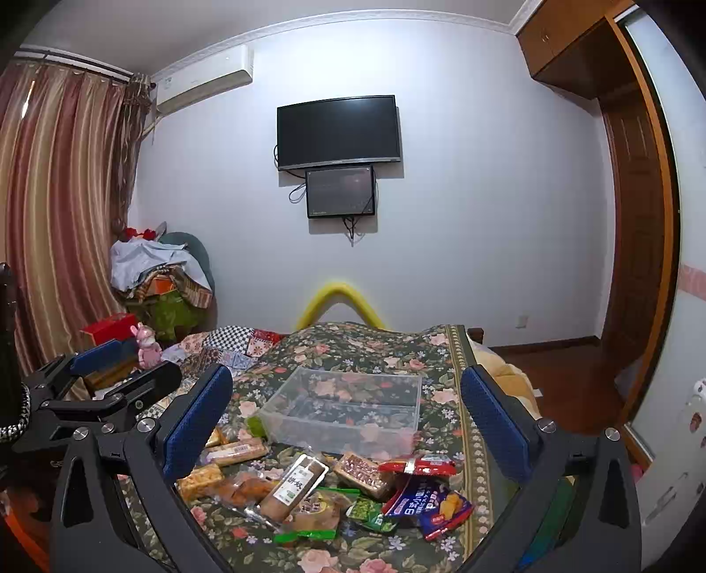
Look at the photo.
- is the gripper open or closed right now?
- it's open
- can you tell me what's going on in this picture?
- a gripper with blue pads is held open over a floral bedspread with packaged snacks and a clear plastic container on it, in a bedroom with a screen on the wall.
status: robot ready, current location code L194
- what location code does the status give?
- L194
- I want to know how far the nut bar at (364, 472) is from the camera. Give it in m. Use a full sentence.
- The photo places the nut bar at (364, 472) at a depth of 0.29 m.
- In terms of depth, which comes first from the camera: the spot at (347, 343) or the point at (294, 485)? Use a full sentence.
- Comparing the spot at (347, 343) and the point at (294, 485), the smaller distance from the camera belongs to the point at (294, 485).
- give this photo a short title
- snacks and a clear bin on a bed
